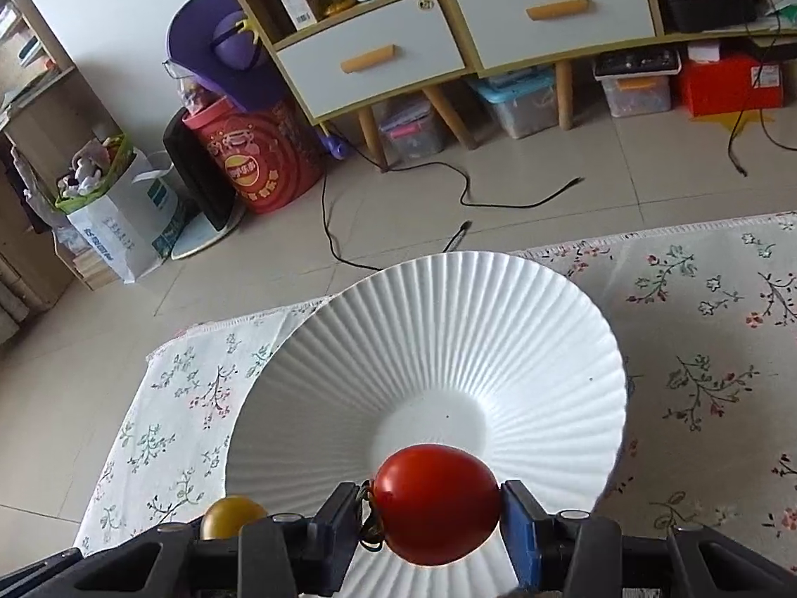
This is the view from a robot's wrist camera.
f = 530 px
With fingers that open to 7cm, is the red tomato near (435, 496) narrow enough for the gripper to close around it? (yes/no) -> Yes.
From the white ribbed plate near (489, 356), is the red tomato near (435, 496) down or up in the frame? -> down
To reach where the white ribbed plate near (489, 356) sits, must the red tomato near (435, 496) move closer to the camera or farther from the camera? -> farther
